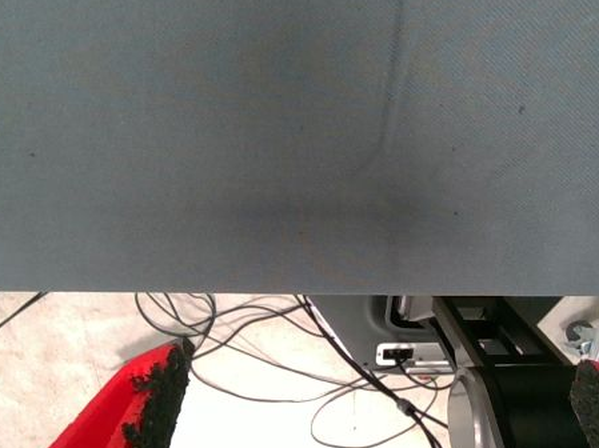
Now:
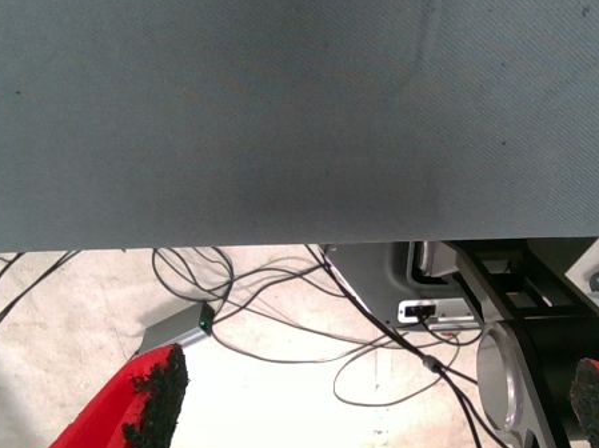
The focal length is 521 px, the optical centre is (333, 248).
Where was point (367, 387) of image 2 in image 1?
[344, 429]
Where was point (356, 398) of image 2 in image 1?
[334, 439]
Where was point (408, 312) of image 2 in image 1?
[386, 355]
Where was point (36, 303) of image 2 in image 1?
[15, 332]
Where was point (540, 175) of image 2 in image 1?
[488, 242]
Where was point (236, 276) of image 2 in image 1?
[218, 312]
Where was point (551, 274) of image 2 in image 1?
[523, 323]
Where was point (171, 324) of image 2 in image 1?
hidden
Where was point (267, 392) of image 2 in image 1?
[244, 431]
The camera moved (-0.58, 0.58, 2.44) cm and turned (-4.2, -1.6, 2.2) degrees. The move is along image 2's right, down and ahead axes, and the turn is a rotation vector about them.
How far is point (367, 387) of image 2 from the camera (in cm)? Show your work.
Same point in image 1: (344, 429)
Lens distortion: small
With the camera's turn undone = (344, 429) rotated by (4.2, 1.6, -2.2) degrees = (364, 387)
Parallax in x = 364 - 367 = -3 px, too small to triangulate
Estimated depth ≈ 165.4 cm
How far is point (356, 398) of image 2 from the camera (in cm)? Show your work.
Same point in image 1: (334, 439)
Lens distortion: small
With the camera's turn undone = (334, 439) rotated by (4.2, 1.6, -2.2) degrees = (355, 396)
Parallax in y = 396 - 398 = -2 px, too small to triangulate
Estimated depth ≈ 168.6 cm
